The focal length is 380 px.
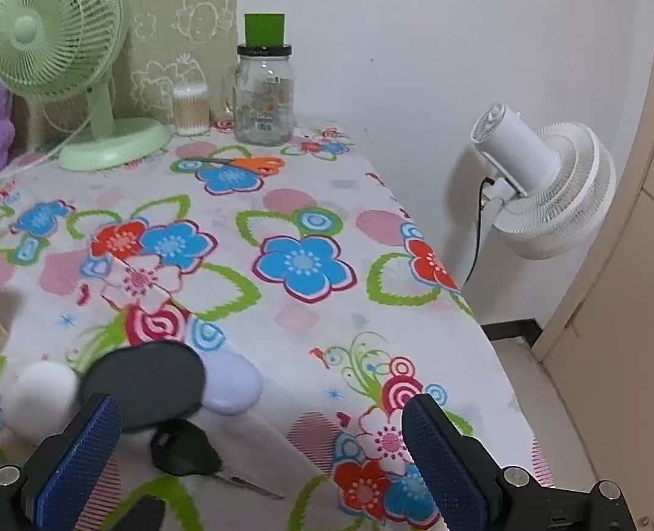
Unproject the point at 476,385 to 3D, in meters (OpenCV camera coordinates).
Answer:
(0.101, 0.076, 0.226)

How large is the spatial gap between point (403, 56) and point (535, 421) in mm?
1104

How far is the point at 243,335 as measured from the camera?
235 millimetres

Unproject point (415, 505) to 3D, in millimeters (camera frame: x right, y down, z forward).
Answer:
(51, 120, 160)

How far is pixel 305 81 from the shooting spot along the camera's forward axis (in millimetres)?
587

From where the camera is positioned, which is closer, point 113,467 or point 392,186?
point 113,467

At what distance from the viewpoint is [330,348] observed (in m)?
0.236

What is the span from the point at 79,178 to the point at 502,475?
0.506 meters

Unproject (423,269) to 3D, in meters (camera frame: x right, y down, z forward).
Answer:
(0.083, 0.002, 0.316)

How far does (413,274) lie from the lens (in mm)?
309

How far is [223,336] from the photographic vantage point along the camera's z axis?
229 mm

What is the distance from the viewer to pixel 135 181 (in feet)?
1.272

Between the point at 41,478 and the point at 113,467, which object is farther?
the point at 113,467

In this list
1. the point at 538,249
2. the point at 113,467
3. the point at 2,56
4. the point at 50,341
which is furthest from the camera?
the point at 538,249

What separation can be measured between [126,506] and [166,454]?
3.6 cm

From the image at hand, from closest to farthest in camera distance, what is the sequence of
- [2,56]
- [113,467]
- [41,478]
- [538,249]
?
1. [41,478]
2. [113,467]
3. [2,56]
4. [538,249]

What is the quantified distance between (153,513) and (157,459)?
0.295ft

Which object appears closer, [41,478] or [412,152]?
[41,478]

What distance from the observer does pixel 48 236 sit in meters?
0.289

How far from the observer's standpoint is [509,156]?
22.20 inches

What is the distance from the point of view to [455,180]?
780 millimetres

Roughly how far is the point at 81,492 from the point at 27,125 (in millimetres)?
694

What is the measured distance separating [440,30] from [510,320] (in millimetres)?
964
